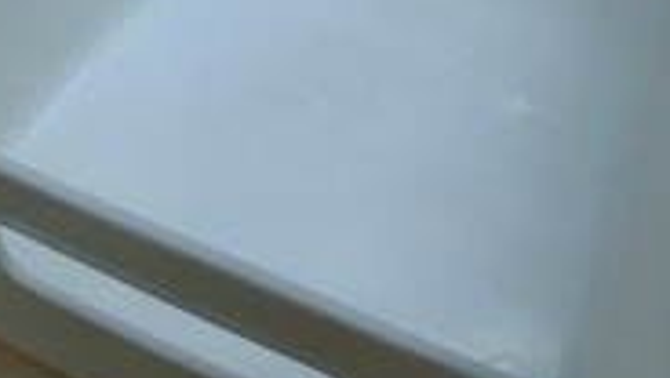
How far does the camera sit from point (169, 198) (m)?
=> 0.233 m
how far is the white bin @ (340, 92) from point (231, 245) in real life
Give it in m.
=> 0.073 m
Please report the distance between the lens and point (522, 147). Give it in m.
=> 0.268 m
